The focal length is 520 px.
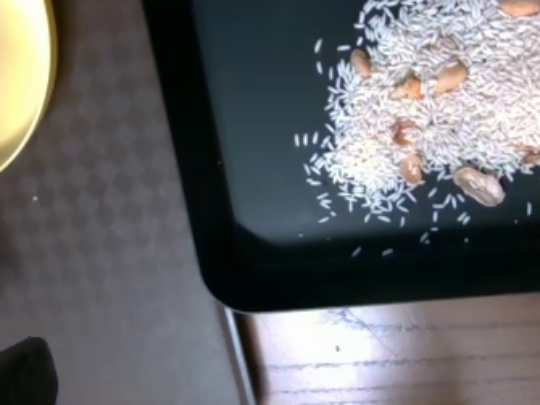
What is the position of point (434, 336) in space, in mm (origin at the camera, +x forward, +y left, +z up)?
(303, -97, -79)

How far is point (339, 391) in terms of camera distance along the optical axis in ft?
1.071

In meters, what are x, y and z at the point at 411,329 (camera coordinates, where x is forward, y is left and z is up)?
(0.305, -0.084, -0.075)

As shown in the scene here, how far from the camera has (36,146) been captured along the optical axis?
0.317 m

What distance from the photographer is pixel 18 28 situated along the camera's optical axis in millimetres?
297

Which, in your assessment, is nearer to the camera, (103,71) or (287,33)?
(287,33)

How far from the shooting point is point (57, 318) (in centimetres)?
34.9

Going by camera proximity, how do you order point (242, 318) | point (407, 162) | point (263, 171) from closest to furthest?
point (407, 162) → point (263, 171) → point (242, 318)

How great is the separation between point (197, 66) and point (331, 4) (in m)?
0.077

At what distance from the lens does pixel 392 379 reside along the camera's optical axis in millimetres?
317

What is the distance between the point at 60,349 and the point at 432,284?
0.805 ft

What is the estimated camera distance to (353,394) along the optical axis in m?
0.325

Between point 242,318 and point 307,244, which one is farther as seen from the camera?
point 242,318

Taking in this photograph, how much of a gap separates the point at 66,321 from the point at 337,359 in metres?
0.176

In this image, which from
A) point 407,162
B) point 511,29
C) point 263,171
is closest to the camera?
point 511,29

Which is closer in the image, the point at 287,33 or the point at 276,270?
the point at 287,33

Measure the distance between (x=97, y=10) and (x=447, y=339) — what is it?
270mm

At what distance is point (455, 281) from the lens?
10.44 inches

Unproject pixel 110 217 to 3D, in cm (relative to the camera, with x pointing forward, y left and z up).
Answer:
(32.0, 9.4, -0.9)

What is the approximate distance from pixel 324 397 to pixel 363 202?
0.132m

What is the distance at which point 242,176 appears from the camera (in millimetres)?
296

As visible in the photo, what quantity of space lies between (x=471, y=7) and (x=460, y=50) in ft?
0.068

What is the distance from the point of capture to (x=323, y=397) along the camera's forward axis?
0.330 m
